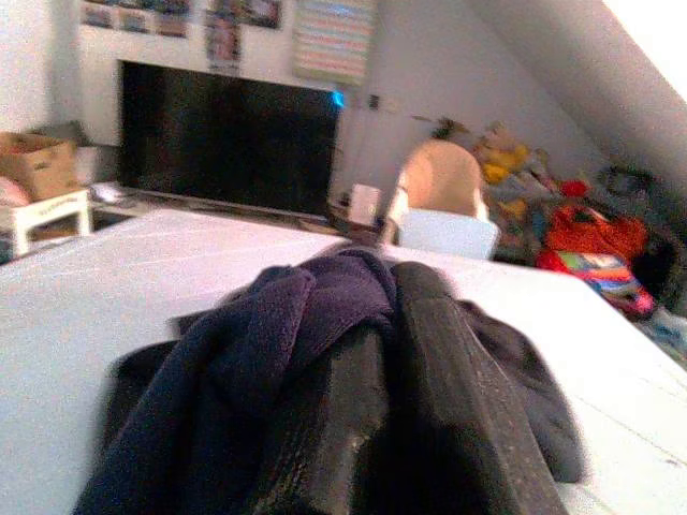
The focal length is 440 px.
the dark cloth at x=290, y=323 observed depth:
0.068 meters
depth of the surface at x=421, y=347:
0.066 meters
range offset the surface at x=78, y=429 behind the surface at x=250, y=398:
0.212 meters
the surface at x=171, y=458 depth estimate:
0.069 meters
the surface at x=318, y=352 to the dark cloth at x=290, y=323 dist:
0.006 meters
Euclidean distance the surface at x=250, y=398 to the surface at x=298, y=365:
0.009 meters
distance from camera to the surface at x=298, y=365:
0.066 meters
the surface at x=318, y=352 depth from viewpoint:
0.066 meters
